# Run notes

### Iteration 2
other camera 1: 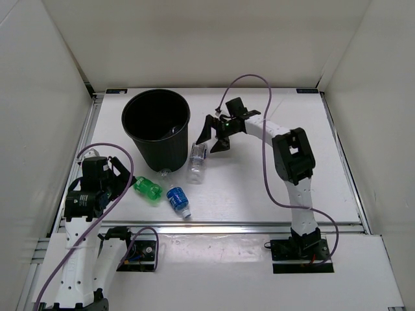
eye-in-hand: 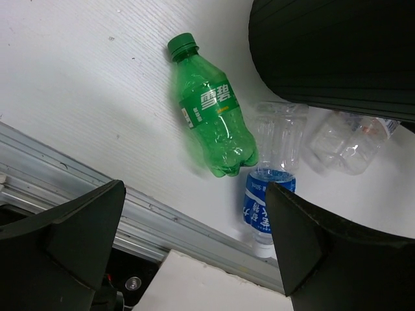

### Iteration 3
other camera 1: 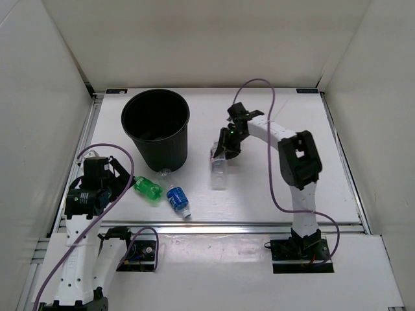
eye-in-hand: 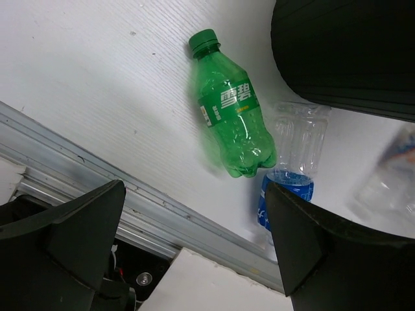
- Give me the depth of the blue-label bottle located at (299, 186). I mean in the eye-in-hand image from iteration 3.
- ~29.9 cm.

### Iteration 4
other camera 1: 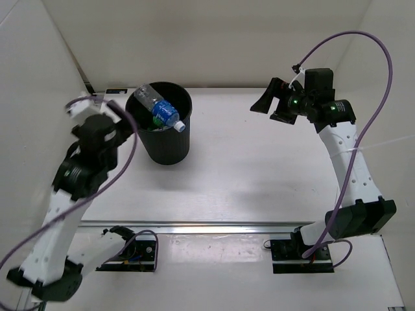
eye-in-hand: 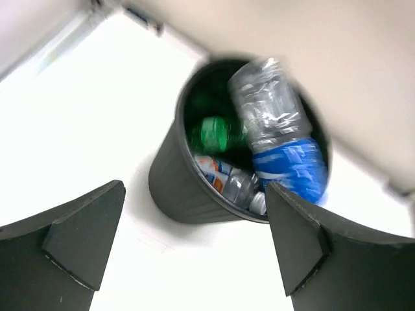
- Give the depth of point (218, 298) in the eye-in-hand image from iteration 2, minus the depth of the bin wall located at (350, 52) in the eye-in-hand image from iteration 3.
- 18.7 cm.
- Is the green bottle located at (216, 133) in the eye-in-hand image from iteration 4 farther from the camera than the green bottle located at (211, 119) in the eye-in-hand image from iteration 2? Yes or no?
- Yes.
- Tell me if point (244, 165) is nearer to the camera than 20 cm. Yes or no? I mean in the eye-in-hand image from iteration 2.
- No.
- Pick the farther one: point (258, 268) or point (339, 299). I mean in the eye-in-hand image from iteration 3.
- Point (258, 268).
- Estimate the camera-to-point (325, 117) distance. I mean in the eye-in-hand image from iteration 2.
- ~37.5 cm.
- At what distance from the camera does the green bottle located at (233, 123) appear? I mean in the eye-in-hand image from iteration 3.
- ~25.7 cm.
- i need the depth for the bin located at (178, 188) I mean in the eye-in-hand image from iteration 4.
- ~36.3 cm.
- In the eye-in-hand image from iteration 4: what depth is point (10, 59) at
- ~49.8 cm.
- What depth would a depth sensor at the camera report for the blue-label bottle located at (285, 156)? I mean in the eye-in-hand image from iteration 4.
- ~32.7 cm.
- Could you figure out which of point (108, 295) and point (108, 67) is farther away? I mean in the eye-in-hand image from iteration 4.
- Point (108, 67).
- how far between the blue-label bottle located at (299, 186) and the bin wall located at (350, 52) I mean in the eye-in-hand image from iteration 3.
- ~15.5 cm.
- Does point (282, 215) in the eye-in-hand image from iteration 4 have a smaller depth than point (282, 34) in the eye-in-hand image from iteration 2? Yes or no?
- Yes.
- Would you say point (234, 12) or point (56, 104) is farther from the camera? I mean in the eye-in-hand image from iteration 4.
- Point (234, 12).
